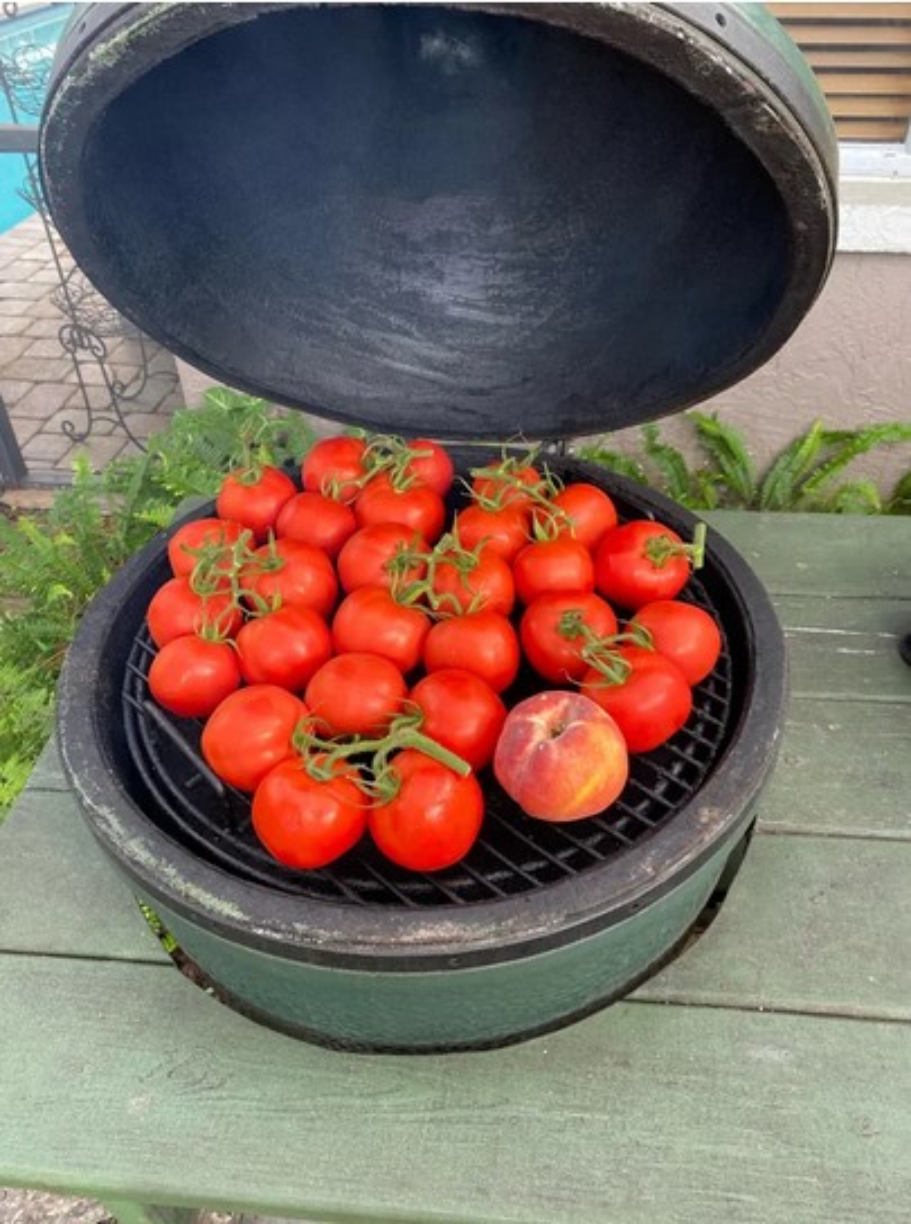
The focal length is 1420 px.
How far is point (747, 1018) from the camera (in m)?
0.98
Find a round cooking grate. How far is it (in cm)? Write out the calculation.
Location: (504, 822)
Edge pixels: (149, 817), (716, 763)
Size in the image = √((716 - 149)² + (817 - 763)²) = 570 px
Real size ≈ 36.5 cm
Depth = focal length · real size / size in the image = 1420 · 36.5 / 570 = 90.9 cm
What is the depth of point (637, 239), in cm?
96.3
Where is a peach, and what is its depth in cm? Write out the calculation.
Location: (561, 757)
Edge pixels: (507, 716), (615, 799)
Size in the image = √((615 - 507)² + (799 - 716)²) = 136 px
Real size ≈ 7.9 cm
Depth = focal length · real size / size in the image = 1420 · 7.9 / 136 = 82.5 cm
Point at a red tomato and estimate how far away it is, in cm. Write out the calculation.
Location: (428, 815)
Edge pixels: (410, 869), (444, 766)
Size in the image = √((444 - 410)² + (869 - 766)²) = 108 px
Real size ≈ 6.3 cm
Depth = focal length · real size / size in the image = 1420 · 6.3 / 108 = 82.8 cm
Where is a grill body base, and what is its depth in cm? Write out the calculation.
Location: (455, 988)
Edge pixels: (226, 1002), (680, 943)
Size in the image = √((680 - 226)² + (1002 - 943)²) = 458 px
Real size ≈ 28.6 cm
Depth = focal length · real size / size in the image = 1420 · 28.6 / 458 = 88.7 cm
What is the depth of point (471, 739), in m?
0.86
